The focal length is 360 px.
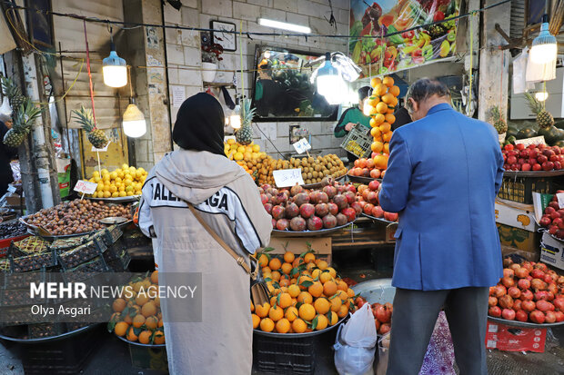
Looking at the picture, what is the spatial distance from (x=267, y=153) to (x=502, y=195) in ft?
15.5

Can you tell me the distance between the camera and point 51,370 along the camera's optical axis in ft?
8.74

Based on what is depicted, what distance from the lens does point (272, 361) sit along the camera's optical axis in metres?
2.61

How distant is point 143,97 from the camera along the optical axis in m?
6.01

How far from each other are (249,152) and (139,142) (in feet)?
6.54

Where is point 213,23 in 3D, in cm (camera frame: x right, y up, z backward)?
(-129, 309, -674)

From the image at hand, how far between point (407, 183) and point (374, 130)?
3.37 meters

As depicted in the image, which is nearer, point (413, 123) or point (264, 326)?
point (413, 123)

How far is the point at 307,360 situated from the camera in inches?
101

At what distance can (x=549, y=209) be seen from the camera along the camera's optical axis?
3.62 metres

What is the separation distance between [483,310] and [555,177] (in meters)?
3.29

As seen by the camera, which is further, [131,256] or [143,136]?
[143,136]

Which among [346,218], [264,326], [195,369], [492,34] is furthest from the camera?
[492,34]

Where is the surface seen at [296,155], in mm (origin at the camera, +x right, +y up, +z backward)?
(312, 705, -7945)

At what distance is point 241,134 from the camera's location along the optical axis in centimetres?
550

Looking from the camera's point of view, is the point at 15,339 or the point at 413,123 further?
the point at 15,339

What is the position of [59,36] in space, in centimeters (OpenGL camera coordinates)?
(-326, 221, -526)

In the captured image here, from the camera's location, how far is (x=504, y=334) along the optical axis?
9.37ft

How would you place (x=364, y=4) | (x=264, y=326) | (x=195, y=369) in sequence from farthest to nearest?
(x=364, y=4), (x=264, y=326), (x=195, y=369)

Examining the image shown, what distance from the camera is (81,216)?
379 centimetres

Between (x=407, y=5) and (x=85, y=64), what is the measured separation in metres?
5.70

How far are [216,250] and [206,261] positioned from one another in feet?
0.25

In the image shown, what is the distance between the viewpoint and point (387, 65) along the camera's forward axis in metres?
7.16
